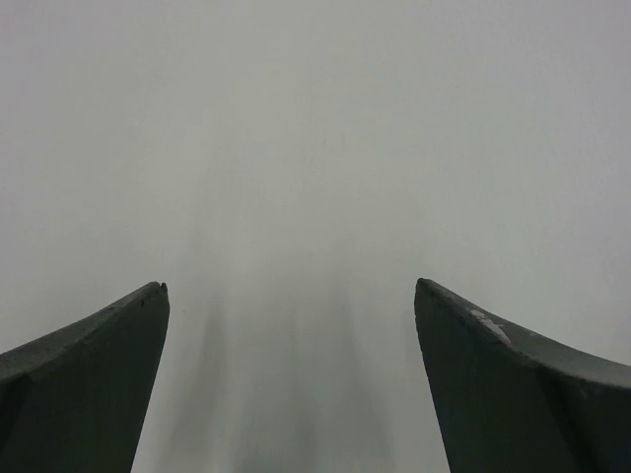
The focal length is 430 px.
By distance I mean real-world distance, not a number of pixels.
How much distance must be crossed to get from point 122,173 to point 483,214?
0.204m

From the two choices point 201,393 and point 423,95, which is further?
point 423,95

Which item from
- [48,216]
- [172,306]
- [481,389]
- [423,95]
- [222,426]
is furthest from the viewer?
[423,95]

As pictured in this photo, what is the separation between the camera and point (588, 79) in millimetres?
289

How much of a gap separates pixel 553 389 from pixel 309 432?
5.10 inches

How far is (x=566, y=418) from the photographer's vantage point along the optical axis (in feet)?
0.226

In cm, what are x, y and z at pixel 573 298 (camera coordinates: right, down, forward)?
(12.7, 3.0, 21.4)

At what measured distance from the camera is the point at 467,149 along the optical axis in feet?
0.843

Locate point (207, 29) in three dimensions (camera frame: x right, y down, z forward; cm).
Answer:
(-7.8, -15.0, 30.3)

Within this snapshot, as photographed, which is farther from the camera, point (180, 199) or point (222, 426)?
point (180, 199)

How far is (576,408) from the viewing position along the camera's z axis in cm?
6.7

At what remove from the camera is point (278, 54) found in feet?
0.957

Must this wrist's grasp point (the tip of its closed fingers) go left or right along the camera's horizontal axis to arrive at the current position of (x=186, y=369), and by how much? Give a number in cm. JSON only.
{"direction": "left", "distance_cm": 4.9}

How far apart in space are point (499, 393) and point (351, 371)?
0.109 m

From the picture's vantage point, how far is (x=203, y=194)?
9.26 inches

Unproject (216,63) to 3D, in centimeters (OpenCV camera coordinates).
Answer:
(-6.7, -11.7, 28.6)

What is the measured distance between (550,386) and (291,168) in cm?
19.2

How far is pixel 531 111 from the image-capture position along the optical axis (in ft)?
0.897

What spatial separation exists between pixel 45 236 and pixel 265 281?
0.121m

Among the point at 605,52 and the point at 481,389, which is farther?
the point at 605,52

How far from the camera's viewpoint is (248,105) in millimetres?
268

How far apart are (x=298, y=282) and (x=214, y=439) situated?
8.0cm

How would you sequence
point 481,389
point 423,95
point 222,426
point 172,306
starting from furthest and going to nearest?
point 423,95 > point 172,306 > point 222,426 > point 481,389

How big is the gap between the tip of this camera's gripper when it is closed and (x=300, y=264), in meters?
0.068

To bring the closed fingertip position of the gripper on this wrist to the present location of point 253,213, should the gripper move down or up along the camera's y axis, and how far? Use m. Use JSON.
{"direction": "up", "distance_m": 0.032}

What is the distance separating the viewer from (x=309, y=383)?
7.46 inches

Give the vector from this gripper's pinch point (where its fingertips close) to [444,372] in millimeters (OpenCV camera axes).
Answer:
(45, 20, -27)
